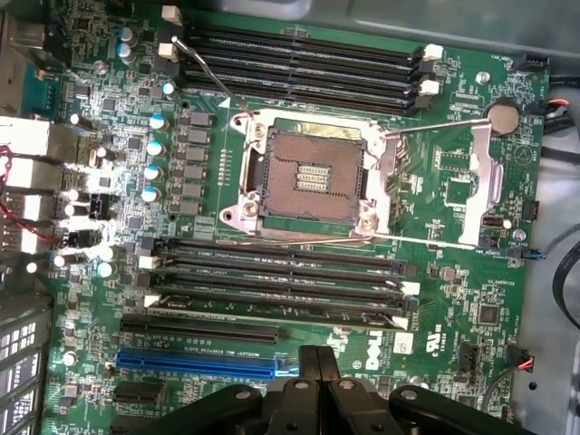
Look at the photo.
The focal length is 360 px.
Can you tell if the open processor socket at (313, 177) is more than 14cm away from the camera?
Yes
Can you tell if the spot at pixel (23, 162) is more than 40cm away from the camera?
No
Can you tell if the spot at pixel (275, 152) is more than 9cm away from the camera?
Yes
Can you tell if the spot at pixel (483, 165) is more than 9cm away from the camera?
Yes
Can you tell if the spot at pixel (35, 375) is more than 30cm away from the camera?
No
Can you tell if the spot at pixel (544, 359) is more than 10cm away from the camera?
Yes
